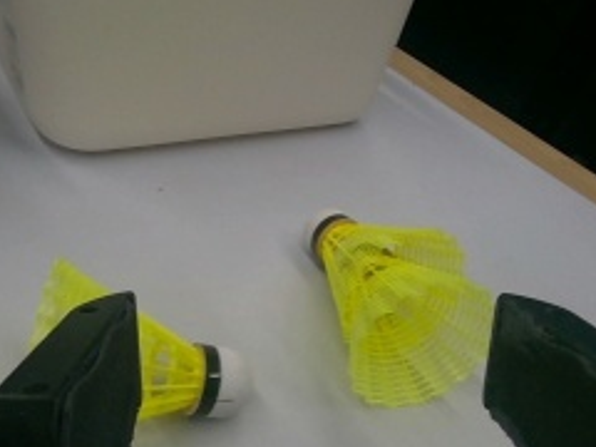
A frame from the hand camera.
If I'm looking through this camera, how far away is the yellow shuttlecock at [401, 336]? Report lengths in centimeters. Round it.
25cm
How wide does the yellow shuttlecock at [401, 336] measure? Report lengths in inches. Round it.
2in
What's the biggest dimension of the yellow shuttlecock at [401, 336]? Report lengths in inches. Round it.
3in
